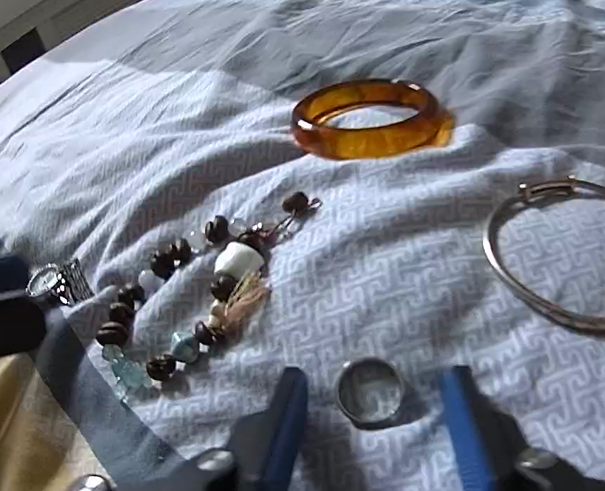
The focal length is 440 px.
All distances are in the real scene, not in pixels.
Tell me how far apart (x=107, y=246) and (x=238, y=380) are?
0.100m

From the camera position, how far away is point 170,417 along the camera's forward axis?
0.127 metres

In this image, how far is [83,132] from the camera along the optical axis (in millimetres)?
294

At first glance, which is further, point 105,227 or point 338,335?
point 105,227

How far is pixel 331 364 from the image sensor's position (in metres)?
0.124

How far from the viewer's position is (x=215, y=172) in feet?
0.662

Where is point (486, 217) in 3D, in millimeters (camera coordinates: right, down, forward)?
(66, -10, 147)

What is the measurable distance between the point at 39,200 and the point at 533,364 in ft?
0.906

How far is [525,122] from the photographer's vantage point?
0.587 ft

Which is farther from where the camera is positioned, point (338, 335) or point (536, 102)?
point (536, 102)

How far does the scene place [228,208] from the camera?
0.183 meters

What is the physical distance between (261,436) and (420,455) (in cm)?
4.3

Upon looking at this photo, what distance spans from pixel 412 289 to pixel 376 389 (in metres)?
0.035

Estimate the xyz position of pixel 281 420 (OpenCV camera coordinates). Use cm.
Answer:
(-0.6, 3.9, 9.2)

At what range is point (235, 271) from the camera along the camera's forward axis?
0.155 meters

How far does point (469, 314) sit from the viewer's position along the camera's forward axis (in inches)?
4.85

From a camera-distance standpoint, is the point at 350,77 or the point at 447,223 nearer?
the point at 447,223
